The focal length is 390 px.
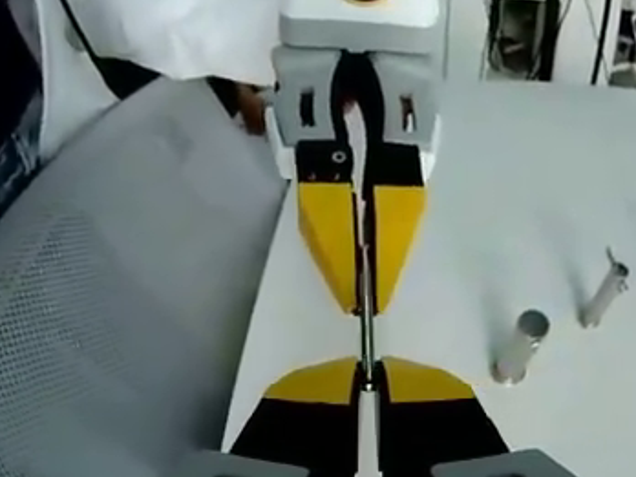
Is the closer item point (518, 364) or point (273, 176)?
point (518, 364)

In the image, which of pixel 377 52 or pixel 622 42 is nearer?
pixel 377 52

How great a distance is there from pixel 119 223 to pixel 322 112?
0.18 m

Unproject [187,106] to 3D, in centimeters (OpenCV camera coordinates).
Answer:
(-11.6, -11.1, 30.9)

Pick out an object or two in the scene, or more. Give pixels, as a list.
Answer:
- mesh office chair (68,362)

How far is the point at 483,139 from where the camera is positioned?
41.7cm

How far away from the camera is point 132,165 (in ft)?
0.87

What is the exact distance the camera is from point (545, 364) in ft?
0.74

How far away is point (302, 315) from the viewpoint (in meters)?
0.29

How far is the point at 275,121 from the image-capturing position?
16.0 centimetres

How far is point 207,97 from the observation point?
1.082 feet

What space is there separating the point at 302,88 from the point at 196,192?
180mm

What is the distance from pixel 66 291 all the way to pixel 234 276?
0.15 meters

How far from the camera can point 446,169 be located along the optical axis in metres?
0.39

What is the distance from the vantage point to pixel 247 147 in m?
0.37

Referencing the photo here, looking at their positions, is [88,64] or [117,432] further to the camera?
[88,64]

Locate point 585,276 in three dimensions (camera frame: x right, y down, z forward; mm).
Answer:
(220, 39, 266)

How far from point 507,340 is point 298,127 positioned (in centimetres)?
20.7
